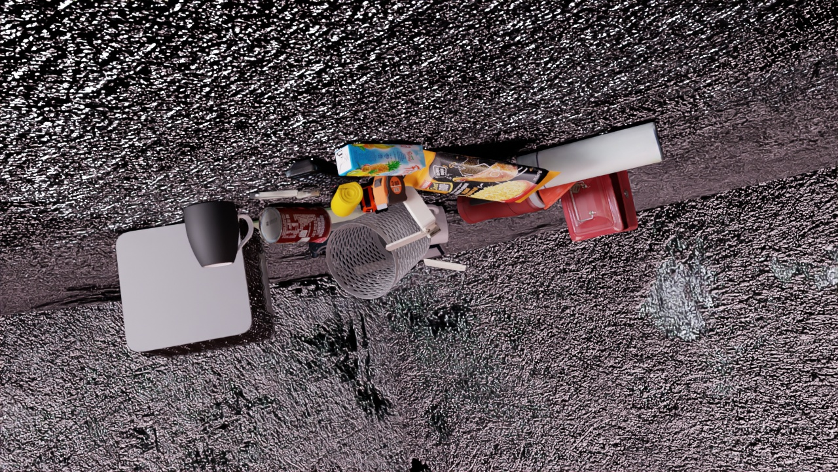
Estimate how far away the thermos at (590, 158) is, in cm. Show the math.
Edge pixels: (517, 162), (655, 126)
Real size across the line of sight ≈ 24.0 cm
Size in the image = √((655 − 517)² + (162 − 126)²) = 143 px
Focal length ≈ 600 px
Depth = focal length × real size / size in the image = 600 × 24.0 / 143 = 100.7 cm
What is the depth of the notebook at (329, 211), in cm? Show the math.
Edge pixels: (254, 222), (362, 214)
Real size across the line of sight ≈ 23.5 cm
Size in the image = √((362 − 254)² + (222 − 214)²) = 108 px
Depth = focal length × real size / size in the image = 600 × 23.5 / 108 = 130.6 cm
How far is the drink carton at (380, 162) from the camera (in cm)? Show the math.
Edge pixels: (335, 160), (425, 160)
Real size across the line of sight ≈ 12.2 cm
Size in the image = 425 − 335 = 90 px
Depth = focal length × real size / size in the image = 600 × 12.2 / 90 = 81.3 cm
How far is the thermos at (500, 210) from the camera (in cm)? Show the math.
Edge pixels: (457, 210), (545, 205)
Real size across the line of sight ≈ 17.8 cm
Size in the image = √((545 − 457)² + (210 − 205)²) = 88 px
Depth = focal length × real size / size in the image = 600 × 17.8 / 88 = 121.4 cm
